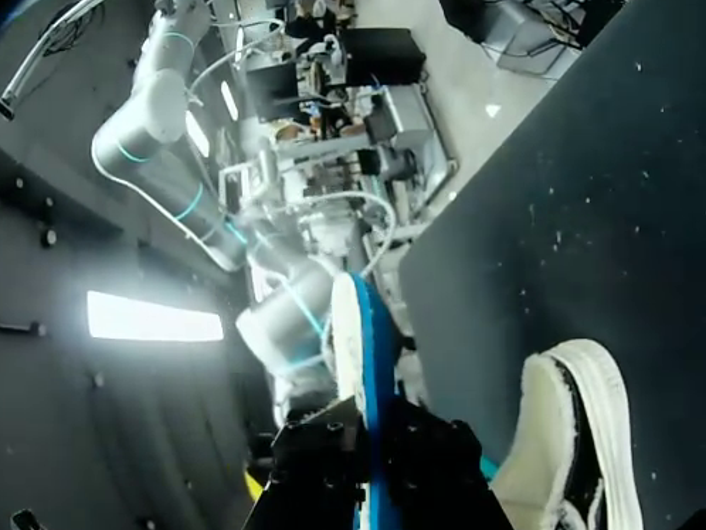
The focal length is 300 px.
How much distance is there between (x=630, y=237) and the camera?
0.123 meters

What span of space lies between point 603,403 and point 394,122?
1944 millimetres

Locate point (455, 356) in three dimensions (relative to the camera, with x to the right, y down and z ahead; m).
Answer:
(0.169, 0.150, 0.458)

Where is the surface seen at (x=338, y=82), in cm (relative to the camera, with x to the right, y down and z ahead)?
(-12.8, -131.8, 187.9)

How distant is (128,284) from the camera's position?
232.1 cm

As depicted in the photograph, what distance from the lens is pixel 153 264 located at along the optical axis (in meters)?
2.803

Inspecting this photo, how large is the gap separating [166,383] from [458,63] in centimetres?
399.1

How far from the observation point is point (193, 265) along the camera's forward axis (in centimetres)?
363.3

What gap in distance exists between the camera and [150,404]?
241.6cm

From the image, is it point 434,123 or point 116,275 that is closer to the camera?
point 434,123

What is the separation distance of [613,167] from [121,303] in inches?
97.30

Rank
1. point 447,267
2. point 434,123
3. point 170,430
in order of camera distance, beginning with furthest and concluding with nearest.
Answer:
1. point 170,430
2. point 434,123
3. point 447,267

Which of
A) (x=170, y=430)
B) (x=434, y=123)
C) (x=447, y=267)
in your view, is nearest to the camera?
(x=447, y=267)

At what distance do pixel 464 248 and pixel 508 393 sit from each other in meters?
0.191

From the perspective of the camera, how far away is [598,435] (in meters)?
0.123

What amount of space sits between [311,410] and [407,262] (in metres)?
0.432

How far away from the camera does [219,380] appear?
4.053 m

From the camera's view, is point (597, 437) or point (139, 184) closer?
point (597, 437)

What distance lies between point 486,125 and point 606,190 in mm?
1413

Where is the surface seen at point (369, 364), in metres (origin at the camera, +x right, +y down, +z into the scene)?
(0.005, 0.033, 0.095)

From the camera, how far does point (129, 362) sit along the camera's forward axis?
7.424 ft

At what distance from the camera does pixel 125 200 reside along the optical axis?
2.302 metres

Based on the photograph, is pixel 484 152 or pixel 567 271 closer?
pixel 567 271
